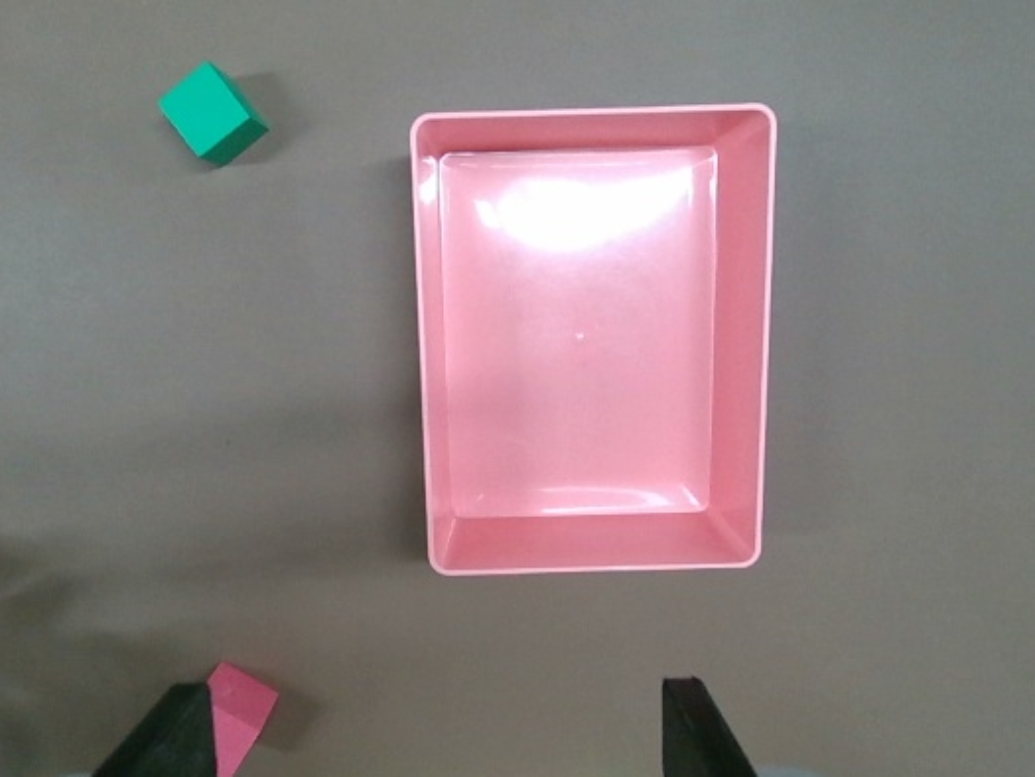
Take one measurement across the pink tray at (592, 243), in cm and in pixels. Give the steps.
Real size ≈ 32.3 cm
Opposite edges: (592, 111), (606, 568)
Size in pixels = √((606 − 592)² + (568 − 111)²) = 457 px
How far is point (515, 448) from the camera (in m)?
0.643
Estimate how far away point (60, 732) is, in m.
0.702
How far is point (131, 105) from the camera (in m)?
0.592
